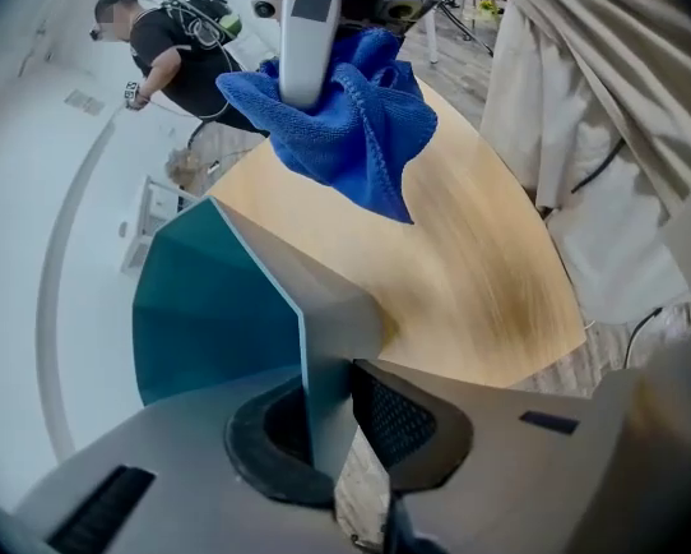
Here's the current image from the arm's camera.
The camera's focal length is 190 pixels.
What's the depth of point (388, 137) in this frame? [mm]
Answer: 100
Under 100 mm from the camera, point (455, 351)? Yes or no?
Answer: no
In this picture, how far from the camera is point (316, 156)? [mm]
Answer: 104
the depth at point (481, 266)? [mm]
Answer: 303
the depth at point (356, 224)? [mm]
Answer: 392
